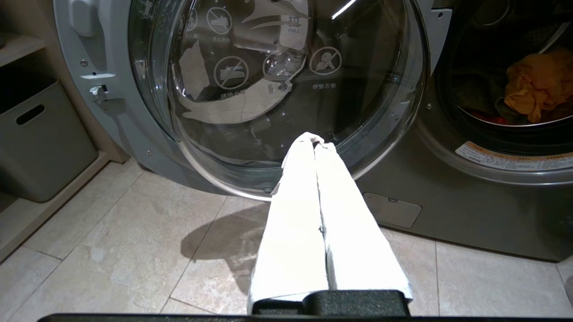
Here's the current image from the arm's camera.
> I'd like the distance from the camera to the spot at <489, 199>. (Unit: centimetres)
It's 69.3 cm away.
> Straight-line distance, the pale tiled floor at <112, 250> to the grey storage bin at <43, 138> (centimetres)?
38.2 cm
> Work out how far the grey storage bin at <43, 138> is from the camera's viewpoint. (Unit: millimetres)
The camera is 836 mm from the grey storage bin at <43, 138>.
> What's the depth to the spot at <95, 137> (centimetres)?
Maybe 98.5 cm.
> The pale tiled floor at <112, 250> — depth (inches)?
I'd say 32.3 in.
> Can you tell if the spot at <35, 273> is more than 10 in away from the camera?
yes
